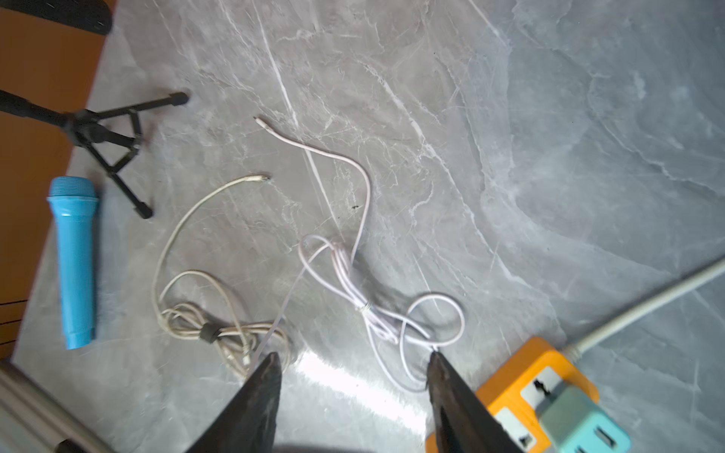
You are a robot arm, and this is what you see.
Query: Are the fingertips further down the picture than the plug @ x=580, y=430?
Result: no
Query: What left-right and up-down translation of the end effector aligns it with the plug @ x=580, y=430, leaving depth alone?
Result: 6.0in right, then 4.2in down
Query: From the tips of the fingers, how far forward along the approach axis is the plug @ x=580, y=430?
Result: 1.3in
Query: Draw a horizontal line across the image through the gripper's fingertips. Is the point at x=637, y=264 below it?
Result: no
